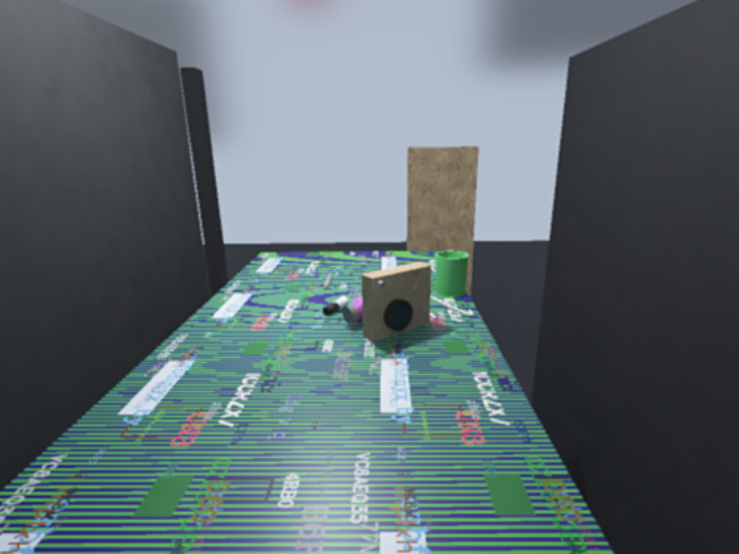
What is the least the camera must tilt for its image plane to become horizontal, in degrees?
Around 74°.

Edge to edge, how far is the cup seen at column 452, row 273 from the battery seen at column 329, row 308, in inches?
Around 7.7 inches.

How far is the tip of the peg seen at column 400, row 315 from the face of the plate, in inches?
Around 0.5 inches.

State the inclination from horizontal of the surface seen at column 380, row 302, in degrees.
Around 89°.

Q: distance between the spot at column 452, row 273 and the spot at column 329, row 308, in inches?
Around 10.3 inches.

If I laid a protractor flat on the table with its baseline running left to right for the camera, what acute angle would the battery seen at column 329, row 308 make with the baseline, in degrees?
Around 61°.

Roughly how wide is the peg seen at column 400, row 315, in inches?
Around 2.1 inches.

